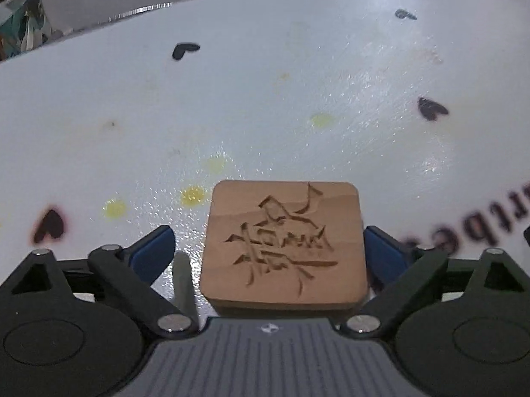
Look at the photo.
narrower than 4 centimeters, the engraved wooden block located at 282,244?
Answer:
no
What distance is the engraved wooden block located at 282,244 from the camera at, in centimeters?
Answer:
14.2 centimeters
